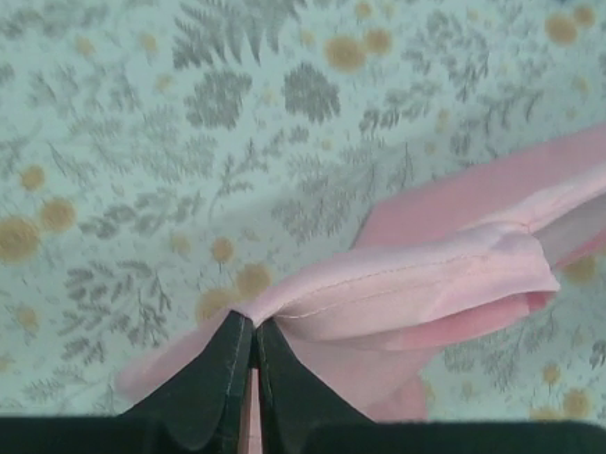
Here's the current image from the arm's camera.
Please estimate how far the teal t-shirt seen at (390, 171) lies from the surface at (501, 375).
not in frame

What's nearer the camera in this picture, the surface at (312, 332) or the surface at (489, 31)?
the surface at (312, 332)

